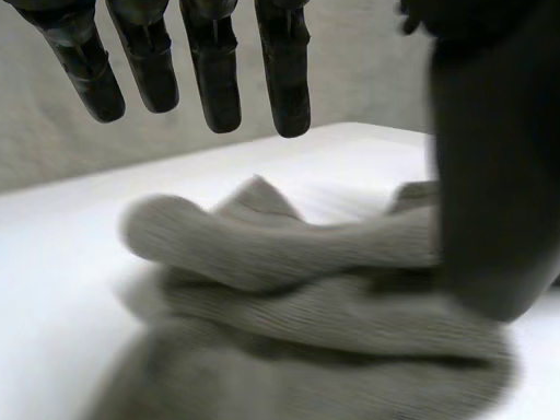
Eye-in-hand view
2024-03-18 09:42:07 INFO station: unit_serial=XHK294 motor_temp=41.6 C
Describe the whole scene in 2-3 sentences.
Black mechanical fingers hang down from the top edge, and a large, blurry dark part fills the right side. Below them, a rumpled grey cloth lies on a white surface. The background behind the surface is a plain greyish area.
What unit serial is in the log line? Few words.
Serial XHK294
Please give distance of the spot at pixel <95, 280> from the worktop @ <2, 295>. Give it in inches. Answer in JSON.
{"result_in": 2.9}
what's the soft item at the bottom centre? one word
Cloth
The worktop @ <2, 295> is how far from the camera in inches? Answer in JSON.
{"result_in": 14.1}
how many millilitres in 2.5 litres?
2.5 litres is 2500 millilitres.
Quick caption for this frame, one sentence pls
A black robotic hand is held over a crumpled grey cloth on a white surface.
